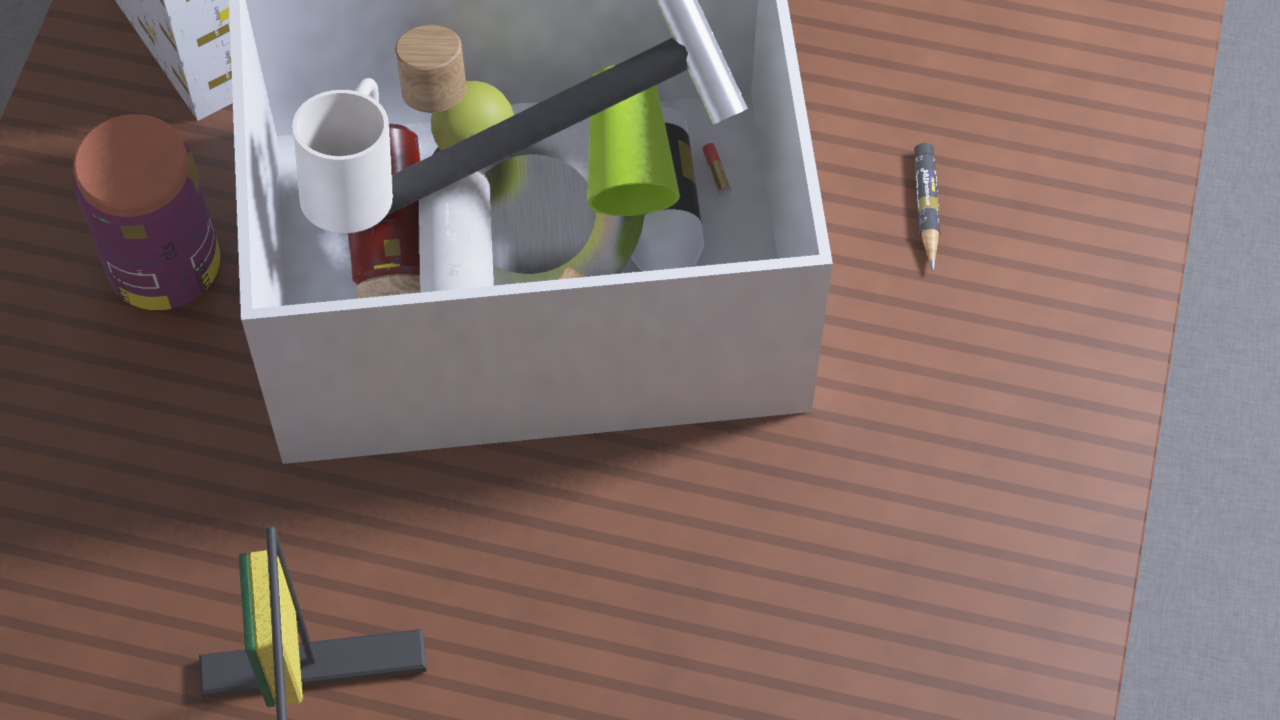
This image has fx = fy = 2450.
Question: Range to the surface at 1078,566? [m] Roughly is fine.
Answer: 1.8 metres

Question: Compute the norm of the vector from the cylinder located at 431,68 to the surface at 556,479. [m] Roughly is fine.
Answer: 0.3 metres

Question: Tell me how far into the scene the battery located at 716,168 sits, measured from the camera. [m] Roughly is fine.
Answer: 1.9 metres

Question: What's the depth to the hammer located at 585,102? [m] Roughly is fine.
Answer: 1.7 metres

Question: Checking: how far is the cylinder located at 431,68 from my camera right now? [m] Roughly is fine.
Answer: 1.8 metres

